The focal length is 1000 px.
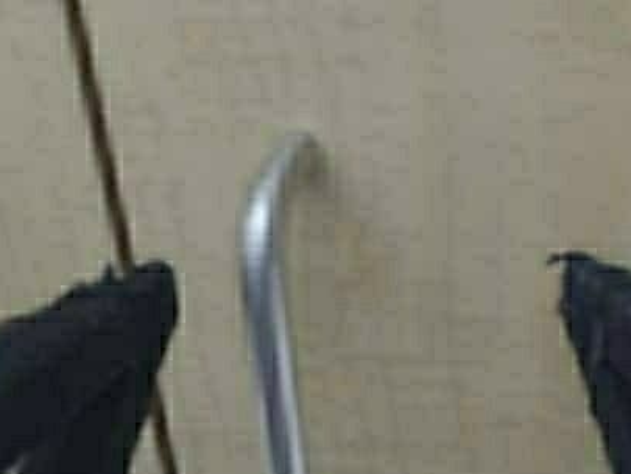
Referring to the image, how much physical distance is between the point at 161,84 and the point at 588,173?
0.07 metres

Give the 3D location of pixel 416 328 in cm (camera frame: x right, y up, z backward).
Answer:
(1.8, -1.7, -18.3)

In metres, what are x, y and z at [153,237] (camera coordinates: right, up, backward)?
(-0.030, 0.000, -0.191)

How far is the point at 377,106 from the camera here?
0.17m

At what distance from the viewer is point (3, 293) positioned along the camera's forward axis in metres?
0.21

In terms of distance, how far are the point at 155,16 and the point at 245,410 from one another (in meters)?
0.08

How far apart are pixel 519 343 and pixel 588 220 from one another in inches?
1.08

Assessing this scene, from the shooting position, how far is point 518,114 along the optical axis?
0.16m

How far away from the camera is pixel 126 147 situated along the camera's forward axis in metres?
0.18

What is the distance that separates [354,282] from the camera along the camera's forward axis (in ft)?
0.60

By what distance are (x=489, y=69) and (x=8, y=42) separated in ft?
0.28

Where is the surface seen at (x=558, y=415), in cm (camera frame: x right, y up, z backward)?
(4.5, -3.3, -18.3)

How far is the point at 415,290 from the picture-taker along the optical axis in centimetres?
18.0

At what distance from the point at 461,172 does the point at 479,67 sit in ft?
0.06

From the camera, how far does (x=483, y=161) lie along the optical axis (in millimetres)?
165

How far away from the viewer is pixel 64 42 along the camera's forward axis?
182mm

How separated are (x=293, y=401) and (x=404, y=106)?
52 millimetres

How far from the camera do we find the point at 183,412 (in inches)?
8.17
